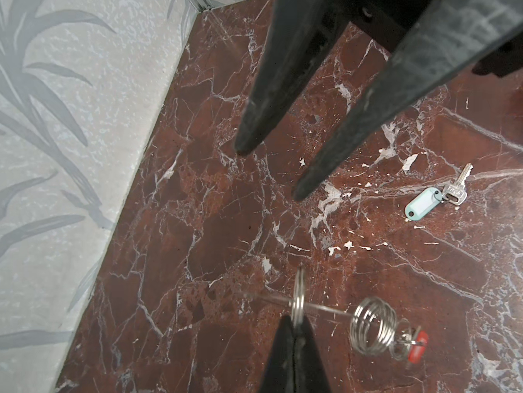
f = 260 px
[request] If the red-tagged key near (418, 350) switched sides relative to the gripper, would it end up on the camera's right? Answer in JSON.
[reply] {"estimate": "no"}
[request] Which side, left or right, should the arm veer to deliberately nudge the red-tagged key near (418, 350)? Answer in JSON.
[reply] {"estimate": "right"}
